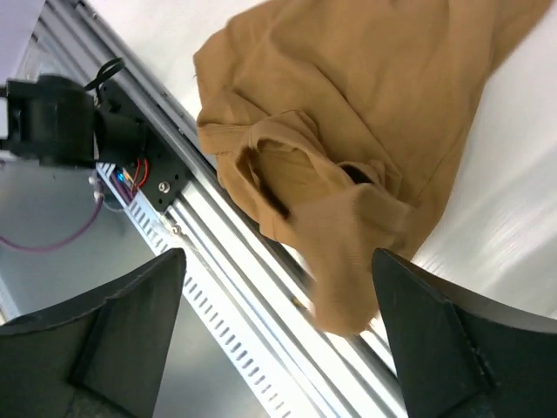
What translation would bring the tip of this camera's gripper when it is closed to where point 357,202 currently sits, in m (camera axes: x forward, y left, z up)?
(0.073, -0.051, 0.026)

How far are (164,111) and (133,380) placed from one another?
397mm

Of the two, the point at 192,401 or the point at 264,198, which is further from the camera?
the point at 192,401

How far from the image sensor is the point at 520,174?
261mm

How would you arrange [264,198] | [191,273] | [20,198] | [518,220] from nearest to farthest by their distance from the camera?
[518,220], [264,198], [191,273], [20,198]

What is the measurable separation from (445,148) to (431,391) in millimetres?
224

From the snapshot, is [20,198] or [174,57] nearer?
[174,57]

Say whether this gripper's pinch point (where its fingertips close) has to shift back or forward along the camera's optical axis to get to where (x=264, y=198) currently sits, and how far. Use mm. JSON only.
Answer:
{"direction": "forward", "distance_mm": 171}

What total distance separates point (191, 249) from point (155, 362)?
1.003 ft

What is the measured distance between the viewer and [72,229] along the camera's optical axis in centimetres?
52.4

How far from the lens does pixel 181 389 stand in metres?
0.429

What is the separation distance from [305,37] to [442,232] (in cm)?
21.2

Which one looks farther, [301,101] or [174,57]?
[174,57]

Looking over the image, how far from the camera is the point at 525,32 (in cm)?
25.3

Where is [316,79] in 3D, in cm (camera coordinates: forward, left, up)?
(31.0, -3.1, 12.1)

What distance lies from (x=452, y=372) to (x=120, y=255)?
0.475m

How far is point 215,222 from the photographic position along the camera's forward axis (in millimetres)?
397

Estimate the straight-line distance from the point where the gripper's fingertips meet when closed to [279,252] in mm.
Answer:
219

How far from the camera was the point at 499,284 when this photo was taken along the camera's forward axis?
0.270m

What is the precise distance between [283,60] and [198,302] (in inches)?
11.26

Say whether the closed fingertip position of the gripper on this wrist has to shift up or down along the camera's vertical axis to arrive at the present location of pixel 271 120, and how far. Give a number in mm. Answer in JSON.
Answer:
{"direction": "up", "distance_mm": 100}

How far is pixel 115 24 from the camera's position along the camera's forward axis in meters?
0.467

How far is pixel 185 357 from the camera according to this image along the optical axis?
0.424 metres

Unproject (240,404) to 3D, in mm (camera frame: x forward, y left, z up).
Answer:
(388, 47, -220)

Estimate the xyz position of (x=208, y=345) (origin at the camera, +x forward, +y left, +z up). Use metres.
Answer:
(0.406, 0.088, -0.159)

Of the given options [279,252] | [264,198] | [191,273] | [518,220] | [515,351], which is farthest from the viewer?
[191,273]

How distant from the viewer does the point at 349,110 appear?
305 mm
